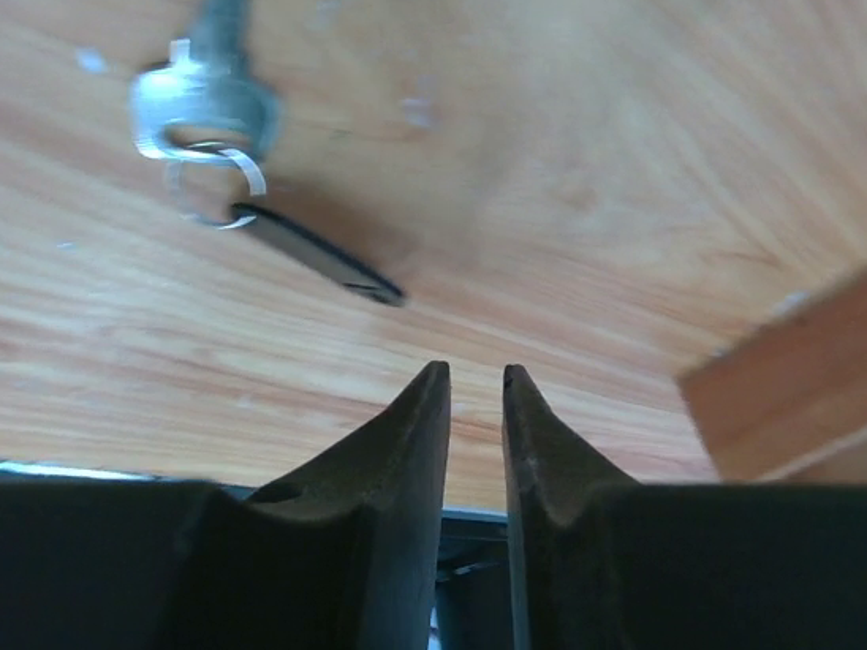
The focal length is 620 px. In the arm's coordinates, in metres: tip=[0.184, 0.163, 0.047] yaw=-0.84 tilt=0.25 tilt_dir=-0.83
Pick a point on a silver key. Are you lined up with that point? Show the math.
Silver key: at (206, 89)
Where the gripper would land: (448, 278)
Gap right in the image ≈ -0.042 m
Gap up in the image ≈ 0.064 m
Image right, in the arm's axes = (cos(yaw), sin(yaw)) = (cos(-0.84), sin(-0.84)) = (0.667, -0.745)
Image up, in the arm's axes = (-sin(yaw), cos(yaw)) = (0.745, 0.667)
Move = gap right × image right + gap up × image up = -0.042 × (0.667, -0.745) + 0.064 × (0.745, 0.667) = (0.020, 0.074) m
New position = tip + move = (0.184, 0.163) + (0.020, 0.074) = (0.204, 0.237) m
Distance to move = √(0.020² + 0.074²) = 0.077 m
Lined up (within 0.02 m)? 0.077 ≥ 0.02, so no
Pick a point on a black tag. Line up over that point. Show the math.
Black tag: at (282, 234)
Where the gripper would land: (448, 278)
Gap right in the image ≈ -0.038 m
Gap up in the image ≈ 0.026 m
Image right, in the arm's axes = (cos(yaw), sin(yaw)) = (cos(-0.84), sin(-0.84)) = (0.667, -0.745)
Image up, in the arm's axes = (-sin(yaw), cos(yaw)) = (0.745, 0.667)
Move = gap right × image right + gap up × image up = -0.038 × (0.667, -0.745) + 0.026 × (0.745, 0.667) = (-0.006, 0.046) m
New position = tip + move = (0.184, 0.163) + (-0.006, 0.046) = (0.178, 0.209) m
Distance to move = √((-0.006)² + 0.046²) = 0.046 m
Already lined up (within 0.02 m)? 0.046 ≥ 0.02, so no
